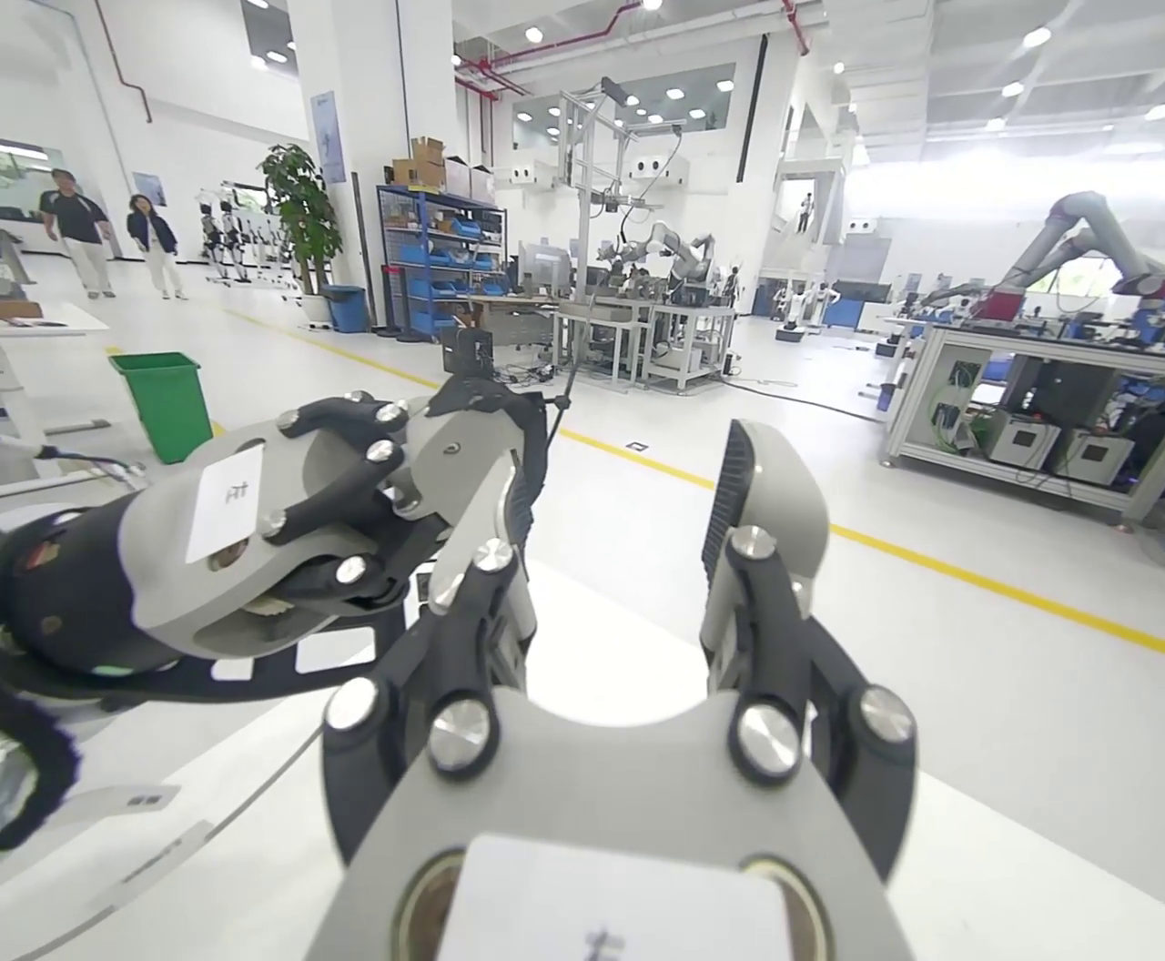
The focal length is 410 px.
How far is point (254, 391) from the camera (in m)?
2.744
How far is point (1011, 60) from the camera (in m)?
4.369
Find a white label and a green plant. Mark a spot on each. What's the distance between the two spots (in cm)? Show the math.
White label: pixel (528, 899), depth ≈ 4.2 cm
Green plant: pixel (297, 188), depth ≈ 423.1 cm
Gap across the image ≈ 432.6 cm
Depth gap = 423.1 - 4.2 = 418.9 cm
Straight-line distance = √(gap across the image² + depth gap²) = √(432.6² + 418.9²) = 602.2 cm
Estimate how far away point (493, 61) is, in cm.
594.5
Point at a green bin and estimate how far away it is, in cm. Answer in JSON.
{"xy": [164, 381], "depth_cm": 177.5}
